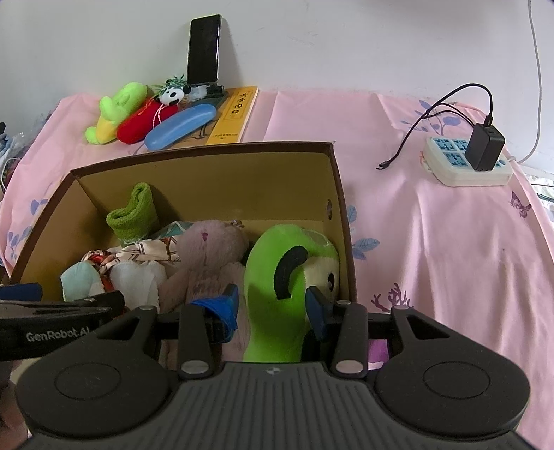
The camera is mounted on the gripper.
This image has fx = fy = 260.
[request] Find the depth of the green plush toy at (x=290, y=279).
1: 159 mm
2: 414 mm
3: 668 mm
4: 257 mm
[reply] 1
[request] camera to the cardboard box at (x=205, y=153) distance pls
1: 243 mm
2: 417 mm
[reply] 1
[request] Which object, the spot at pixel (x=296, y=216) or the spot at pixel (x=193, y=327), has more distance to the camera?
1: the spot at pixel (x=193, y=327)
2: the spot at pixel (x=296, y=216)
[reply] 2
[request] what depth is the spot at pixel (x=264, y=126) at
1: 682 mm
2: 446 mm
[reply] 2
[request] How far from the camera would you say the spot at pixel (x=388, y=171) is?
1: 1628 mm
2: 353 mm
3: 758 mm
4: 3495 mm
[reply] 2
